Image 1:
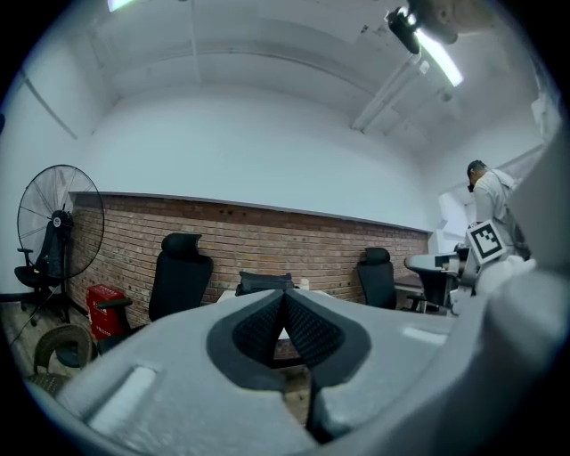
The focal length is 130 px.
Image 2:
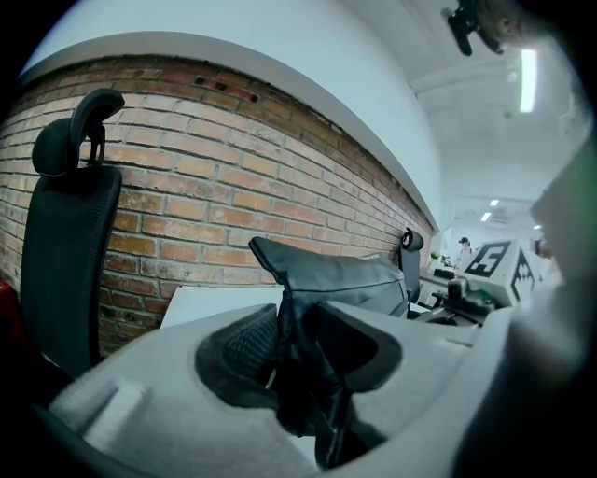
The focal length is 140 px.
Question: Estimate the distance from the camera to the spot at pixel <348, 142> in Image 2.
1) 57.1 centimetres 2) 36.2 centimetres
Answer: 1

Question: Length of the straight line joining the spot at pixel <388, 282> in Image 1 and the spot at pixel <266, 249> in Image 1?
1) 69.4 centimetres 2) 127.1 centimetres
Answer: 2

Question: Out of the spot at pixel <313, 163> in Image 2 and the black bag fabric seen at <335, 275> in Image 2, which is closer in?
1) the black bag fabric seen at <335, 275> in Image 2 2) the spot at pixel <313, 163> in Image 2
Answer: 1

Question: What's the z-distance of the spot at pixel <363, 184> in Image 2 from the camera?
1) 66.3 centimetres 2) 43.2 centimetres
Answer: 1

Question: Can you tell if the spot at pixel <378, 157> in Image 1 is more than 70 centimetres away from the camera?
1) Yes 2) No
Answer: 1

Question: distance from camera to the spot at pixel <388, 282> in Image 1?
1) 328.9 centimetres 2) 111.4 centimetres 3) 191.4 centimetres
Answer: 2

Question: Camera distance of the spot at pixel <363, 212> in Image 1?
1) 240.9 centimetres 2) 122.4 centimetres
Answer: 2

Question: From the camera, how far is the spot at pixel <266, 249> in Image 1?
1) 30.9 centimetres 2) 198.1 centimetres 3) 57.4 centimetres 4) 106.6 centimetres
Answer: 4

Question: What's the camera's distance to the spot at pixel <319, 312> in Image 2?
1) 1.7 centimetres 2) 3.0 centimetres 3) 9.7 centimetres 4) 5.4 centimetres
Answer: 3

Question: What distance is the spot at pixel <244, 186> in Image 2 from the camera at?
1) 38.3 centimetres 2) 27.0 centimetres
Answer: 1

